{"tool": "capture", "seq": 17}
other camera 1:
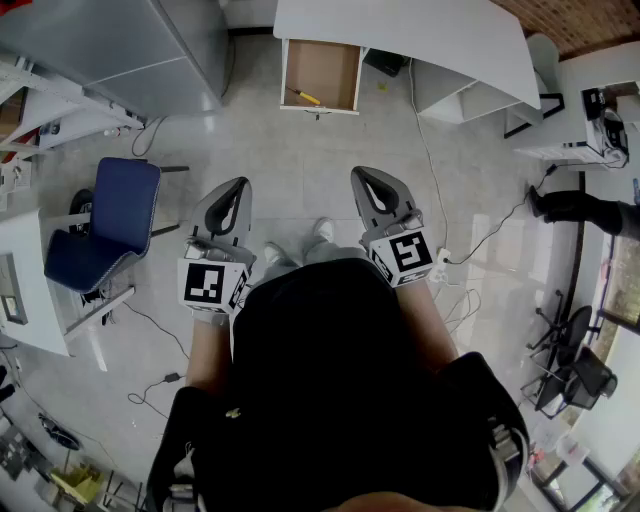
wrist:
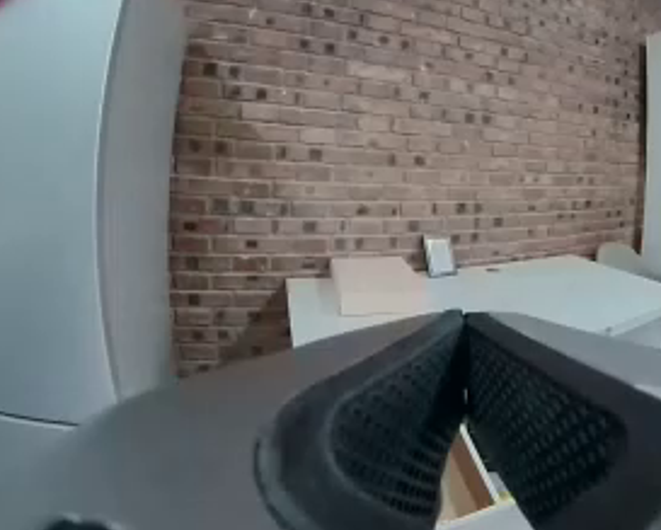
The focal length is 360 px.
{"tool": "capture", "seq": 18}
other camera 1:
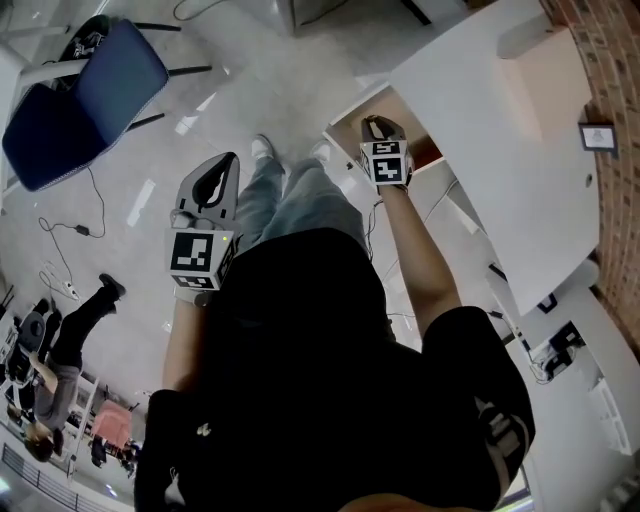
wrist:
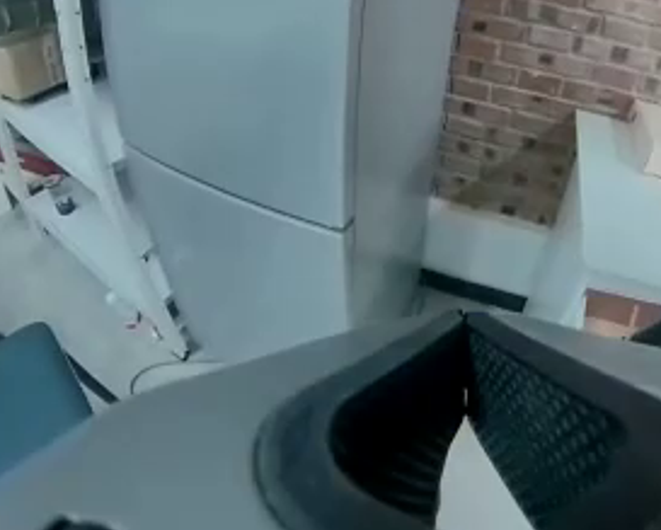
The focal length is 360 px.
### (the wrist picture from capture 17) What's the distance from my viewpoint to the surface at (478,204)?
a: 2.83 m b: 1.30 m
b: 1.30 m

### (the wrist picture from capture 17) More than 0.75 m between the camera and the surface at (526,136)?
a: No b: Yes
b: Yes

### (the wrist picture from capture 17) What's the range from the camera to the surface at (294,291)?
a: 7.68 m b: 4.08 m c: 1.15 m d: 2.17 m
c: 1.15 m

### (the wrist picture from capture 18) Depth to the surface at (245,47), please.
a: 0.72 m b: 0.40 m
b: 0.40 m

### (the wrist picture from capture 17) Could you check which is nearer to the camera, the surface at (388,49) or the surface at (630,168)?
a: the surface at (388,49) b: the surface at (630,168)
a: the surface at (388,49)

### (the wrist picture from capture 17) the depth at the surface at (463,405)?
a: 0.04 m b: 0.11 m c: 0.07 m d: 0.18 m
b: 0.11 m

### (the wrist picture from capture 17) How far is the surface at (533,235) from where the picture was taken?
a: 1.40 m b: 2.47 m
a: 1.40 m

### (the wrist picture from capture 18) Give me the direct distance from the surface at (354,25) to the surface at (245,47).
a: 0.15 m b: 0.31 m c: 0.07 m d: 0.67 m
a: 0.15 m

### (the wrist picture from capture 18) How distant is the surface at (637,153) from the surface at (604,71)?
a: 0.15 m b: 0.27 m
b: 0.27 m

